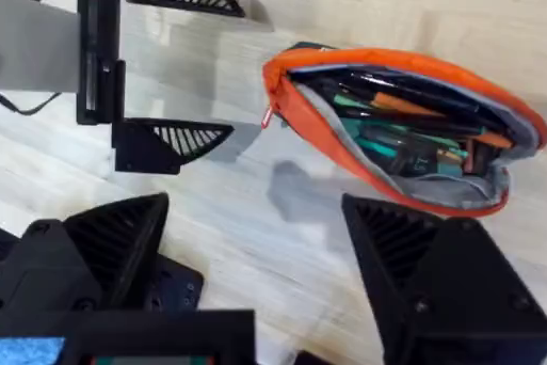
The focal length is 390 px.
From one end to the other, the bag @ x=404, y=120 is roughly 21.0 cm.
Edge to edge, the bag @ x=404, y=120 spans 9.9 cm.
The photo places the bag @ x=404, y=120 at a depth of 33.1 cm.
